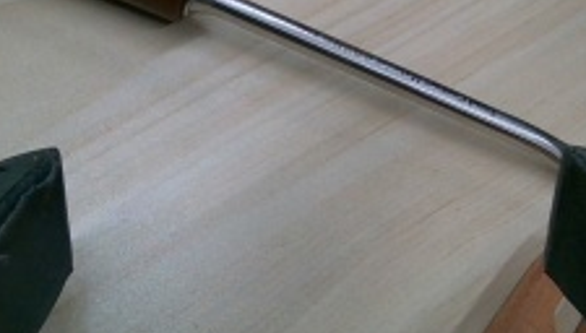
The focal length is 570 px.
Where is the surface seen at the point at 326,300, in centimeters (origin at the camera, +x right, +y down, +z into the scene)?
(0.7, 3.0, 12.9)

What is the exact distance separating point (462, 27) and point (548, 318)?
3.45 inches

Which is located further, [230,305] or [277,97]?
[277,97]

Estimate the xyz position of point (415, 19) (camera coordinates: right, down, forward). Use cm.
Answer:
(3.7, -4.4, 17.1)

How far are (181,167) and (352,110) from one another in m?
0.05

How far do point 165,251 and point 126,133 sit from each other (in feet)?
0.10

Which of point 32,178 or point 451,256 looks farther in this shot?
point 451,256

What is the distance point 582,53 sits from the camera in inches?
7.30

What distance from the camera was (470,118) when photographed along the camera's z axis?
154 mm

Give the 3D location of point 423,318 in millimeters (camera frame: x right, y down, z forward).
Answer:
(30, 35, 134)

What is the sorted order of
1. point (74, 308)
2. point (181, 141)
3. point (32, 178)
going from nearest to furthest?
point (32, 178) < point (74, 308) < point (181, 141)

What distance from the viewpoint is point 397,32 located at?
0.547 feet

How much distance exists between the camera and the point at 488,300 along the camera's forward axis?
141 mm

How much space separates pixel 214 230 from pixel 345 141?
0.04 meters

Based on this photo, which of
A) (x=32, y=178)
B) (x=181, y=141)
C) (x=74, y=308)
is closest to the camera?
(x=32, y=178)

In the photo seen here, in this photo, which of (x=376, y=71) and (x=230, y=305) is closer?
(x=230, y=305)

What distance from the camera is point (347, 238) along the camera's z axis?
0.14 metres

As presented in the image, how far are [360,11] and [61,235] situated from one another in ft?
0.37

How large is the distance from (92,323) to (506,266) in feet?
0.33

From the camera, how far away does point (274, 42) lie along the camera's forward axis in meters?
0.15

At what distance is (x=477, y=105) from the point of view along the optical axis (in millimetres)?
153

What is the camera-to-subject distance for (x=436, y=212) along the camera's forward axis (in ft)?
0.48

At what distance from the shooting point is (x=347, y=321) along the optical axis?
128 mm
